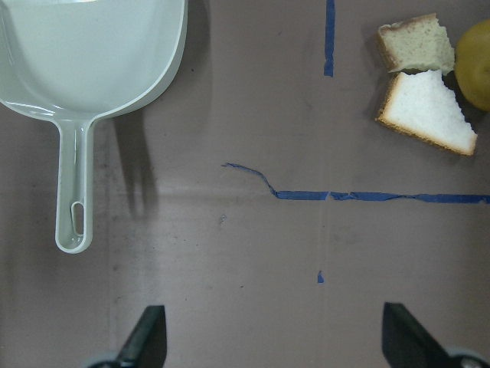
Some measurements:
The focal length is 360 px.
- How far to go forward till I'm level with the dustpan handle? Use a full sentence.
- Looking down the gripper's axis, the fingertips are behind the dustpan handle by 19.1 cm.
- Relative to the gripper, how far over to the left or right is the pale green plastic dustpan? Use a full sentence.
- With respect to the gripper tips, the lateral displacement of the pale green plastic dustpan is 19.7 cm to the left.
- side-to-side offset of the dustpan handle from fingertips
Use a full sentence.
- Measured sideways from the fingers, the position of the dustpan handle is 17.8 cm to the left.
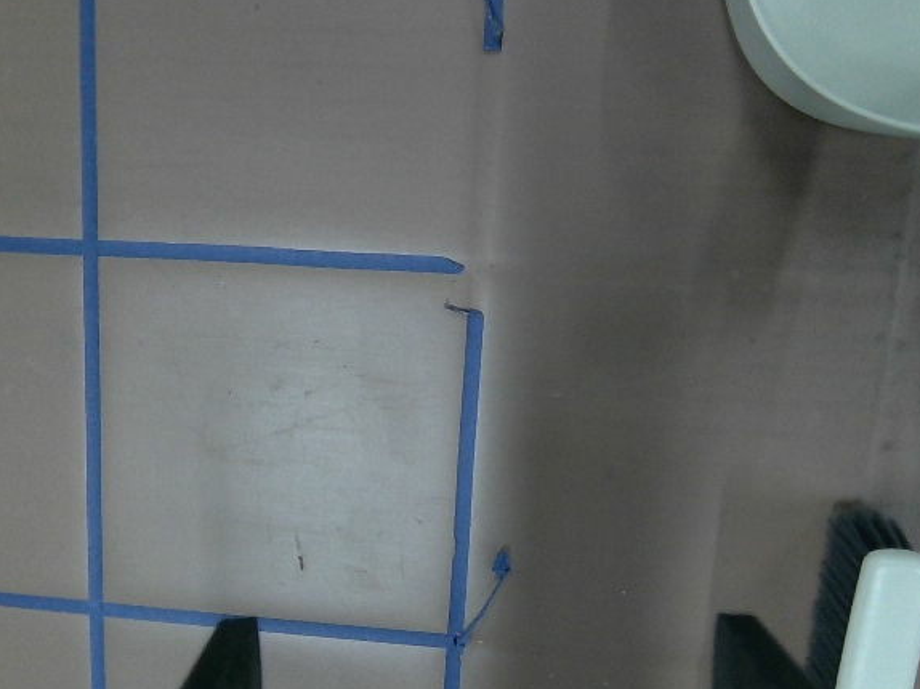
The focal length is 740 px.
- How far to go forward till I'm level with the white dustpan at (850,48)? Use a full sentence.
- Looking down the gripper's axis, the fingertips are behind the white dustpan at (850,48) by 27.0 cm.
- Relative to the gripper, how far over to the left or right is the white dustpan at (850,48)? Use a full sentence.
- With respect to the gripper tips, the lateral displacement of the white dustpan at (850,48) is 21.2 cm to the right.
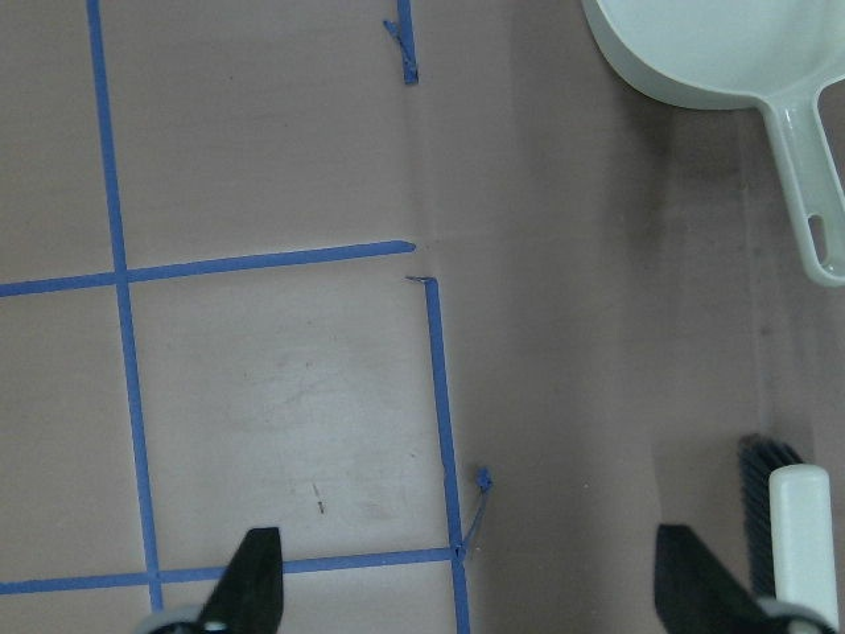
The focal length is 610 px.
- How far to go forward till I'm level with the dustpan handle at (811,184)? Use a full sentence.
- Looking down the gripper's axis, the fingertips are behind the dustpan handle at (811,184) by 23.5 cm.
- Relative to the gripper, how far over to the left or right is the dustpan handle at (811,184)? Use a full sentence.
- With respect to the gripper tips, the lateral displacement of the dustpan handle at (811,184) is 22.5 cm to the right.
